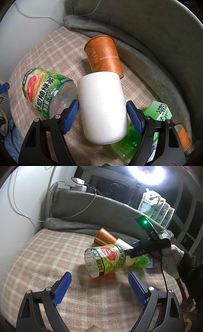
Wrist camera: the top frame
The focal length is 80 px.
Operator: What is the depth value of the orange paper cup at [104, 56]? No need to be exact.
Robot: Approximately 13 cm
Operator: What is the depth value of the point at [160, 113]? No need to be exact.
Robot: Approximately 9 cm
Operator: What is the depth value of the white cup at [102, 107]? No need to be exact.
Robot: Approximately 9 cm
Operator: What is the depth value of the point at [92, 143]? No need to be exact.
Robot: Approximately 12 cm
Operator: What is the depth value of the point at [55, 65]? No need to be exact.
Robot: Approximately 18 cm
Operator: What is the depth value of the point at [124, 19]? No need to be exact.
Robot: Approximately 14 cm
